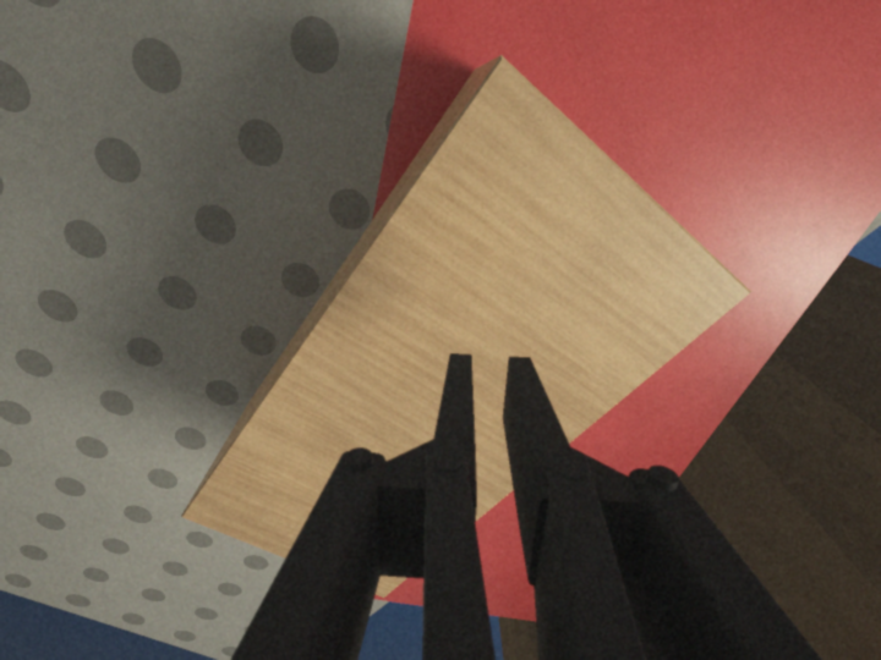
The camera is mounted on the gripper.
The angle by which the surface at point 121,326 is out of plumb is 90 deg.
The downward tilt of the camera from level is 61 deg.
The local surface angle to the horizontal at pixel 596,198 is 0 deg.
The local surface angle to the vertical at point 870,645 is 0 deg.
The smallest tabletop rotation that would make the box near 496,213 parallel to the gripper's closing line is 54 deg.
